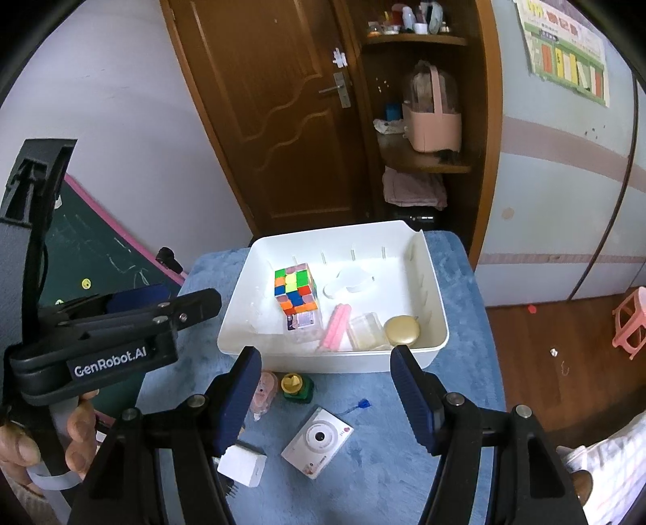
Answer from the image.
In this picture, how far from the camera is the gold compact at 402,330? 35.2 centimetres.
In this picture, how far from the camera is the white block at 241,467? 25.1 centimetres.
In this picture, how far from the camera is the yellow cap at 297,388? 30.7 centimetres.
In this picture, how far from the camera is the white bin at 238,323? 38.2 centimetres.
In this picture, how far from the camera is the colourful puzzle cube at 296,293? 36.1 centimetres.
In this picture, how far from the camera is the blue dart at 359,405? 31.0 centimetres.
